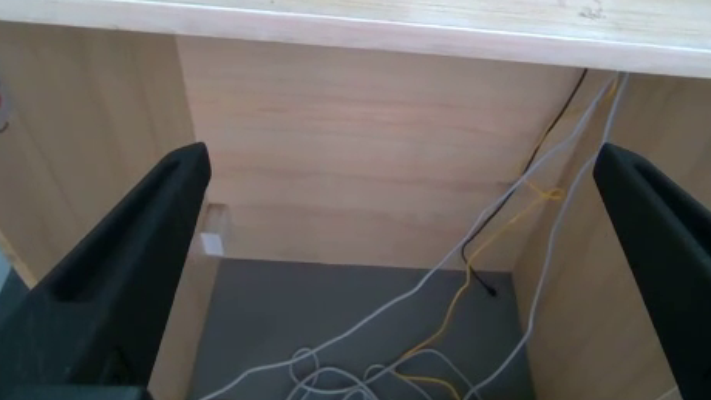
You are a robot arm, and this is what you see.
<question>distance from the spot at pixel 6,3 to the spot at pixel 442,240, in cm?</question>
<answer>101.5 centimetres</answer>
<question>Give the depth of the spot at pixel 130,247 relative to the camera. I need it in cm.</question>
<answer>9.6 centimetres</answer>
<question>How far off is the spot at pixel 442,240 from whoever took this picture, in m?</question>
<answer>1.196 metres</answer>
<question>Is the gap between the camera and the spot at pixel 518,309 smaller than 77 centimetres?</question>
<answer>no</answer>
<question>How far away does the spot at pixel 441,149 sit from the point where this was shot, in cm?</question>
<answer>98.0 centimetres</answer>
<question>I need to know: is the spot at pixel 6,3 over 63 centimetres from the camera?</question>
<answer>no</answer>
